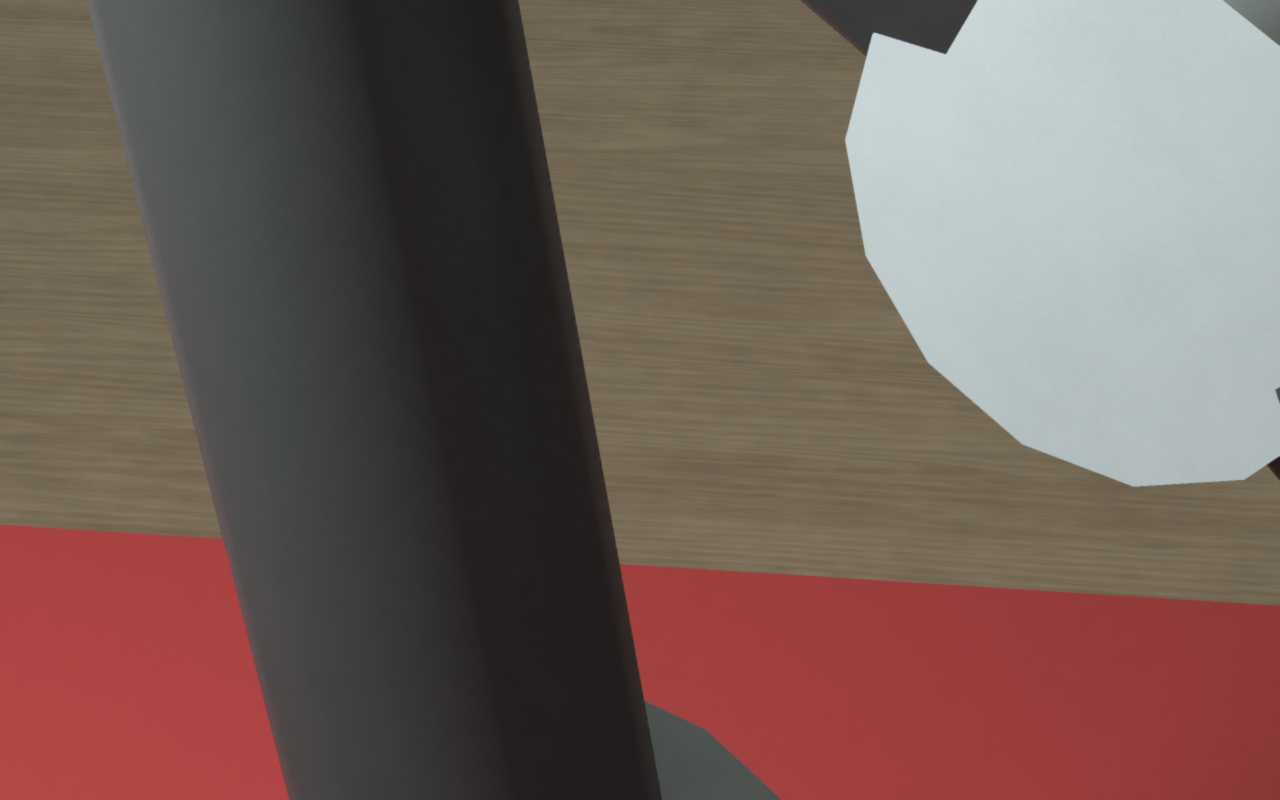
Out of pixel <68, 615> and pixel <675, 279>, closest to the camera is pixel <68, 615>.
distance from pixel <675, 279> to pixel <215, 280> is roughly 204.7 cm
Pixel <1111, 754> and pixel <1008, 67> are 51.7 cm apart.
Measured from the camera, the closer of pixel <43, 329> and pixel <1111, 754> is pixel <1111, 754>.
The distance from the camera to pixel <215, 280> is 55.8 cm.
